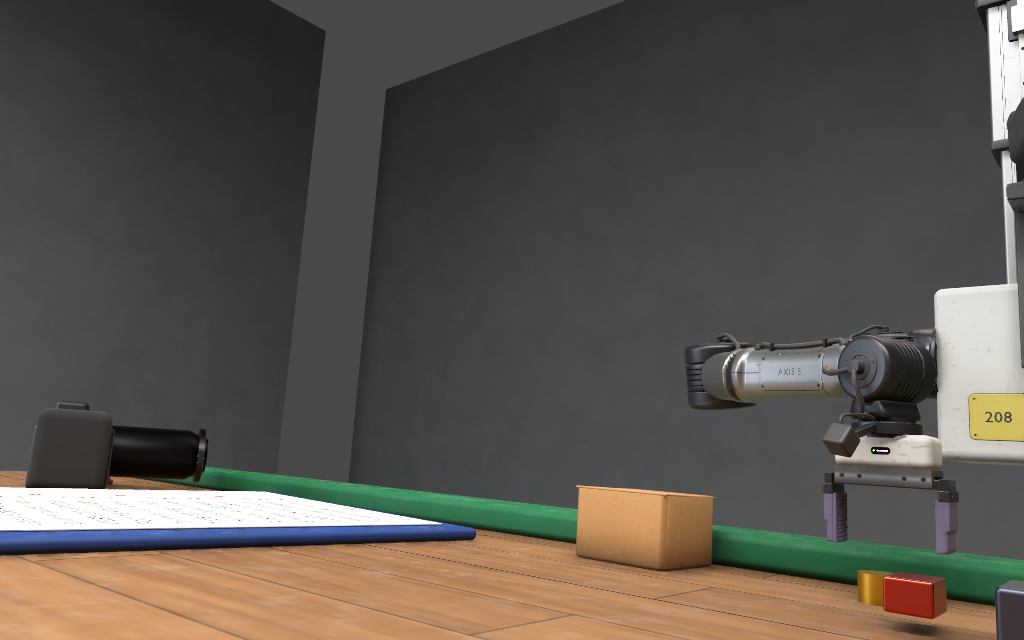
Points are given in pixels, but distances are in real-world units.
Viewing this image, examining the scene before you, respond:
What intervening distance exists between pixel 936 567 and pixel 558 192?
4.601 meters

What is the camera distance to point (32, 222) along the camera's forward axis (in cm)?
426.2

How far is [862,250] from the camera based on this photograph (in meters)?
3.972

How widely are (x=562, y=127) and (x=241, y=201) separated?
222.4cm

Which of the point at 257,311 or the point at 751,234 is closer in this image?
the point at 751,234

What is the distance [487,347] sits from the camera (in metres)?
5.502

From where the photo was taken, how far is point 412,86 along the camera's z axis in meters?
6.541

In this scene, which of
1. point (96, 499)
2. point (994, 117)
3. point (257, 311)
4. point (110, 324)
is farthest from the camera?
point (257, 311)

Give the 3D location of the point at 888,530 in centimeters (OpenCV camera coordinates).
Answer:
(176.4, 98.6, 367.9)

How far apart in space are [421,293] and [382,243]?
69.3 centimetres

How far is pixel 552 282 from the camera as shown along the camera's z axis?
522.6 cm

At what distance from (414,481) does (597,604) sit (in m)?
5.180

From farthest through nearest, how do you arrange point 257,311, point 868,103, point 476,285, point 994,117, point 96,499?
point 476,285
point 257,311
point 868,103
point 994,117
point 96,499

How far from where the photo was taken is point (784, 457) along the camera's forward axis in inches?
159.32

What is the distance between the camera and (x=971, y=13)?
3830 millimetres

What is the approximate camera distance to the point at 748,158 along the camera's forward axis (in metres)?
4.463

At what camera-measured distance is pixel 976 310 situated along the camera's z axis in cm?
122.5

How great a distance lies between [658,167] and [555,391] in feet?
5.081

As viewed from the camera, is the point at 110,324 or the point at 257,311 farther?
the point at 257,311

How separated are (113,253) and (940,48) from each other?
4605 millimetres

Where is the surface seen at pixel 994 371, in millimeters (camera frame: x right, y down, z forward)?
(735, 78, 1196)

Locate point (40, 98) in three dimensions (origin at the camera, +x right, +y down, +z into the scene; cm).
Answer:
(-260.0, -122.1, 433.0)

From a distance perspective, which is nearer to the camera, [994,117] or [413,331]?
[994,117]
